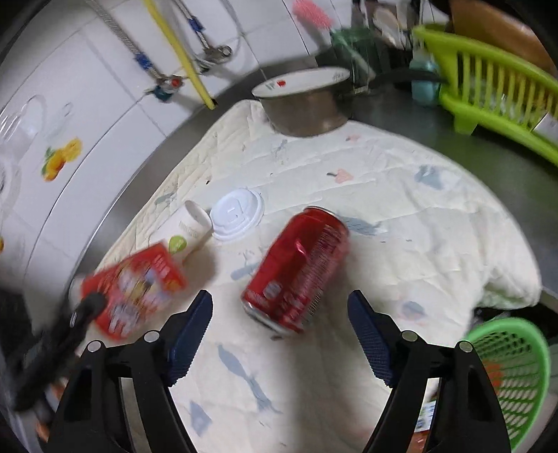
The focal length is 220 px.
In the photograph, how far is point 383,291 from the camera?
0.601 feet

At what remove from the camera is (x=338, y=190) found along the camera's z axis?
27.1 centimetres

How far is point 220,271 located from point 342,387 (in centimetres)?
20.1

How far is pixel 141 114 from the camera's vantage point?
0.324m

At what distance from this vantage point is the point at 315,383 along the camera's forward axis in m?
0.159

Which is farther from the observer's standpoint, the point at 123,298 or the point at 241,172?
the point at 241,172

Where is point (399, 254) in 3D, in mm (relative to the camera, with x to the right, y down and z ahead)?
(122, 27, 195)

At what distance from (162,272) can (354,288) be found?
175 millimetres

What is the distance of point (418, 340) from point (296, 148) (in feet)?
1.133

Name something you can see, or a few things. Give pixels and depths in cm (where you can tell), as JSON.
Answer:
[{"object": "dented red soda can", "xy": [295, 271], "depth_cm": 16.7}, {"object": "lime green plastic dish rack", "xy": [497, 88]}, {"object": "green mesh plastic basket", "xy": [515, 378]}, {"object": "white round plastic lid", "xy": [236, 213], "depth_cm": 31.1}]

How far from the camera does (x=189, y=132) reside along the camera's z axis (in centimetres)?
39.5

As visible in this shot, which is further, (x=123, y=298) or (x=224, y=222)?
(x=224, y=222)

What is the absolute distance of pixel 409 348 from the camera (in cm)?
6.1

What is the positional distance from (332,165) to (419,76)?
208mm

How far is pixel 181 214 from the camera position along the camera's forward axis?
0.265 meters

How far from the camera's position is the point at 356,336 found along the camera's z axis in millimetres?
171

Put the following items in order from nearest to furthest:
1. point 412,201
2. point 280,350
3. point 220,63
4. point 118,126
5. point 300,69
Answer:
point 280,350 → point 412,201 → point 118,126 → point 220,63 → point 300,69

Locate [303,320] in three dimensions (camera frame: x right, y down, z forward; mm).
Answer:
(20, 76, 164)
